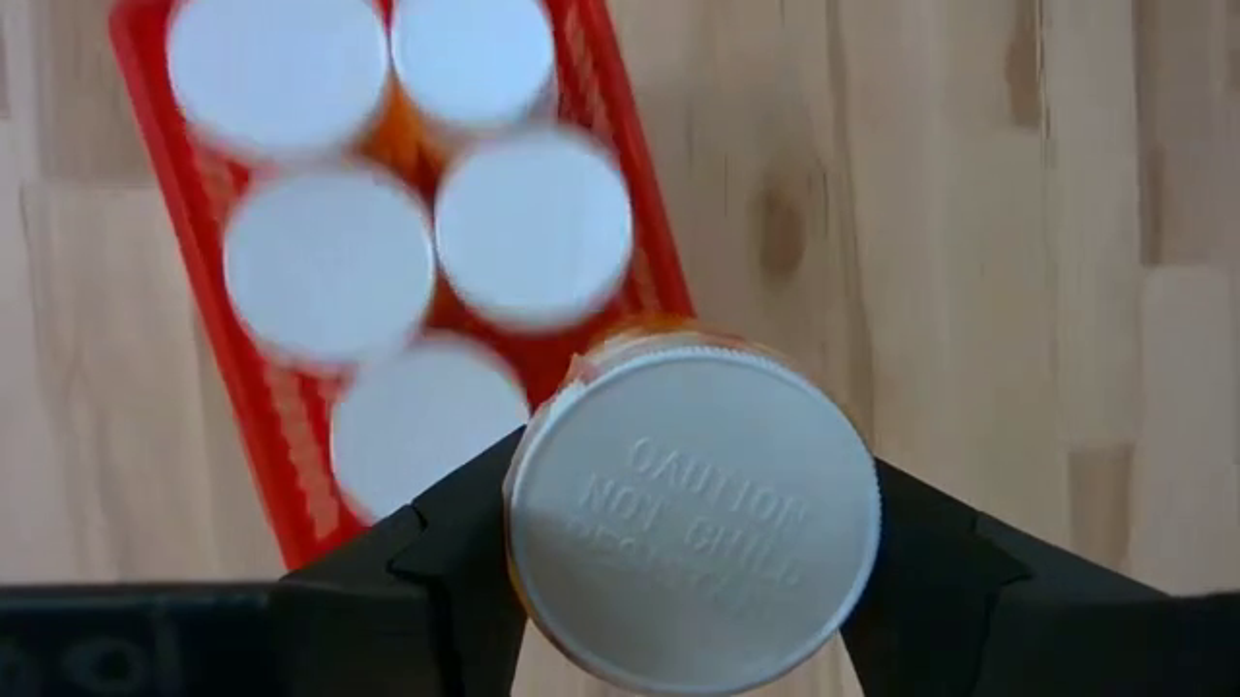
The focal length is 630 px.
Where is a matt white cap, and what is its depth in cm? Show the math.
Pixel: (330, 250)
Endpoints: (225, 281), (432, 254)
Span in pixels = √((432 - 225)² + (281 - 254)²) = 209 px
Actual span ≈ 4.5 cm
Depth = focal length × actual span / span in pixels = 630 × 4.5 / 209 = 13.6 cm
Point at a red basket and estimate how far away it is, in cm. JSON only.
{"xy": [281, 397], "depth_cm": 15.1}
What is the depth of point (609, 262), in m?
0.144
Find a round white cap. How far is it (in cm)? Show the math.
Pixel: (429, 407)
Endpoints: (334, 471), (499, 359)
Span in pixels = √((499 - 334)² + (471 - 359)²) = 199 px
Actual span ≈ 4.4 cm
Depth = focal length × actual span / span in pixels = 630 × 4.4 / 199 = 13.9 cm
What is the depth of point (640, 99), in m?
0.218
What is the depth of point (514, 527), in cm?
7.3
